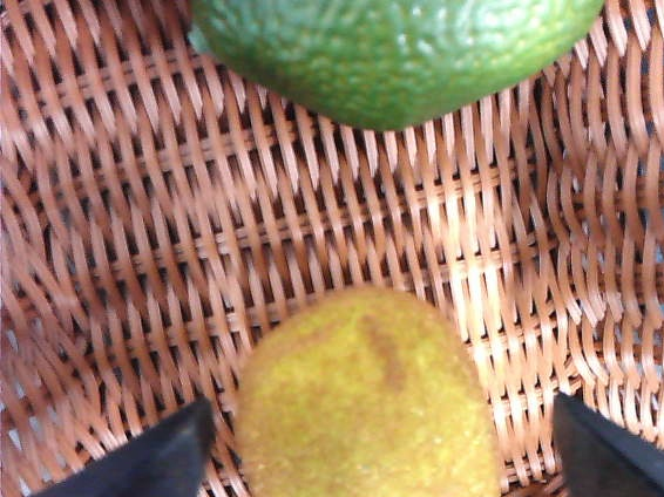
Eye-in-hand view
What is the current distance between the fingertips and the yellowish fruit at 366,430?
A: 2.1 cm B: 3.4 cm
A

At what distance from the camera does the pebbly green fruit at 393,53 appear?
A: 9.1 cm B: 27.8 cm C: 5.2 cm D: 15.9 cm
A

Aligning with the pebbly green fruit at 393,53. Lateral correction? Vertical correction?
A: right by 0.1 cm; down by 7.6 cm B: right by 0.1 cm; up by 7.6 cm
B

